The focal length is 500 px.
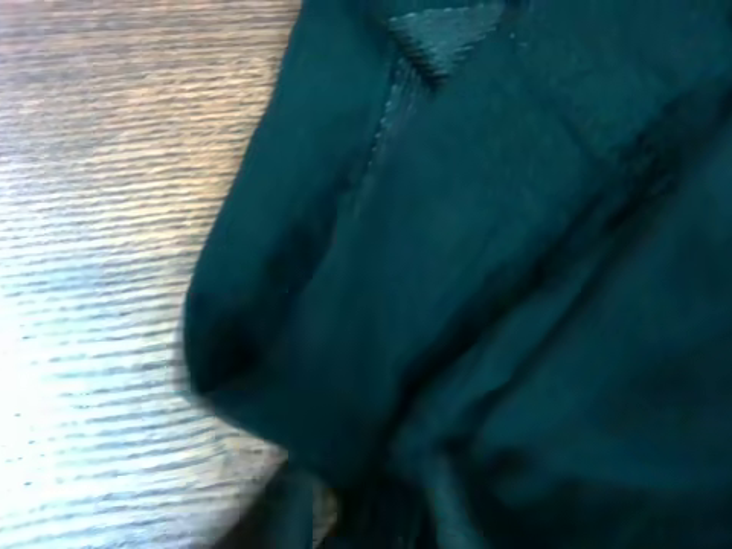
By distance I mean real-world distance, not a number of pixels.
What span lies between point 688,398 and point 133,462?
0.123m

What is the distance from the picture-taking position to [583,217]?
0.111 metres

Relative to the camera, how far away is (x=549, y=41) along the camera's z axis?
0.111 meters

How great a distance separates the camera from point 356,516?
0.102m

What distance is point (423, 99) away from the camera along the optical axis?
0.115 m

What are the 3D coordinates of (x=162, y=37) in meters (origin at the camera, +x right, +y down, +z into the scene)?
(-0.050, -0.058, 0.122)

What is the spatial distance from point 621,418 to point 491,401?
0.102 feet

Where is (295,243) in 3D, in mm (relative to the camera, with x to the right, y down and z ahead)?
(-16, -7, 111)

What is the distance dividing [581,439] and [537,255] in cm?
4.2

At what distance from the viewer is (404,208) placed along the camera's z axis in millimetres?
110

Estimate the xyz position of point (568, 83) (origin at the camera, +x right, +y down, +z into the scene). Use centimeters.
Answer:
(4.6, -4.4, 11.1)

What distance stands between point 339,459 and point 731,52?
0.431 ft

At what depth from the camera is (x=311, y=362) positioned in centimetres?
10.6

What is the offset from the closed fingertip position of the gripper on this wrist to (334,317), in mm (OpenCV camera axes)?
(-9, -25, 13)

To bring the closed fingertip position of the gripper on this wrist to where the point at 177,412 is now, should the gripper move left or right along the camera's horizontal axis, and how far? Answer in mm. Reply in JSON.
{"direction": "left", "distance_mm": 43}

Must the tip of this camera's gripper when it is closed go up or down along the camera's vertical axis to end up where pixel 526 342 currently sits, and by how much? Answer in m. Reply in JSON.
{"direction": "up", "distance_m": 0.020}

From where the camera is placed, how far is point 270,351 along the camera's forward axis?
107 mm

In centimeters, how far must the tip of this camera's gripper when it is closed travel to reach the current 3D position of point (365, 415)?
1.1

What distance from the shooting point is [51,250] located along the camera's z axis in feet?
0.363

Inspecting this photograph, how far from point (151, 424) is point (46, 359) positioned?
0.027m

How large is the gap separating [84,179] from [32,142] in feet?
0.050

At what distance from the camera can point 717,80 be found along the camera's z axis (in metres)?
0.114
